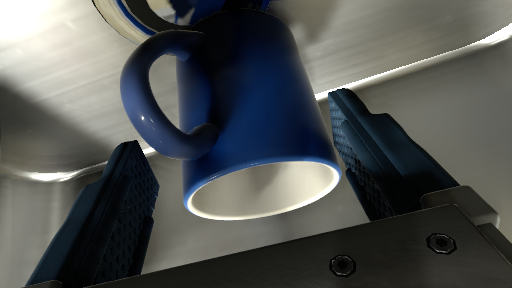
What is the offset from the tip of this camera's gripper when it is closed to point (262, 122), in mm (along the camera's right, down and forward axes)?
(11, -8, -14)

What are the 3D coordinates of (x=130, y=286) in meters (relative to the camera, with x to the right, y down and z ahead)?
(-0.025, 0.029, 0.066)

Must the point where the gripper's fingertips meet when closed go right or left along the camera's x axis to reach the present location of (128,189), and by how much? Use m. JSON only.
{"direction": "left", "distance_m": 0.039}

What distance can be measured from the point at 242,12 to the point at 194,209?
10.6 cm

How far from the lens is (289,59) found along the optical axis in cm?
16.8

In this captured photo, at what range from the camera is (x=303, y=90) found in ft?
0.528

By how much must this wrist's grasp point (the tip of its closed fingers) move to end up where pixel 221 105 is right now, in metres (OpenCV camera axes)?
(-0.007, -0.016, -0.006)

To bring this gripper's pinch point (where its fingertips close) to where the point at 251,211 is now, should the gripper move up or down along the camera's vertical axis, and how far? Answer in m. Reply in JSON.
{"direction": "down", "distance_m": 0.042}

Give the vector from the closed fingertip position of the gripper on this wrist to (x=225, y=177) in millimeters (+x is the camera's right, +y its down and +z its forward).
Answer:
(-11, 22, 49)

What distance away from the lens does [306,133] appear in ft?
0.470

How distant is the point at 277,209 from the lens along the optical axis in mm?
198

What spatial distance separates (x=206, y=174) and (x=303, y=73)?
7.6cm

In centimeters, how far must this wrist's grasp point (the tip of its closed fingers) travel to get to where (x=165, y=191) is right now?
14.8

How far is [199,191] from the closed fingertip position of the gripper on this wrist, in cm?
4.4

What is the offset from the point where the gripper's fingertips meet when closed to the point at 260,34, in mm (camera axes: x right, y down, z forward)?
(10, -55, 15)

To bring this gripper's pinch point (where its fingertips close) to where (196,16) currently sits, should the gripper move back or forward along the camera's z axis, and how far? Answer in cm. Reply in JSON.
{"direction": "forward", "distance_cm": 2.2}

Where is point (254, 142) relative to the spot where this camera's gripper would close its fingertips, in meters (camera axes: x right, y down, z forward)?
(0.007, 0.001, -0.019)

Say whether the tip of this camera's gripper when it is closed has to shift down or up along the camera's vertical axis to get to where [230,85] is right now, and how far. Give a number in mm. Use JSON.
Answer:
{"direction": "up", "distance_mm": 26}

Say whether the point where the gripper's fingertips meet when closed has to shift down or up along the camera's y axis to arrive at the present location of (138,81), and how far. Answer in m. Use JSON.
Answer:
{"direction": "up", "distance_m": 0.023}

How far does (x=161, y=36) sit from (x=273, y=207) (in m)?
0.114
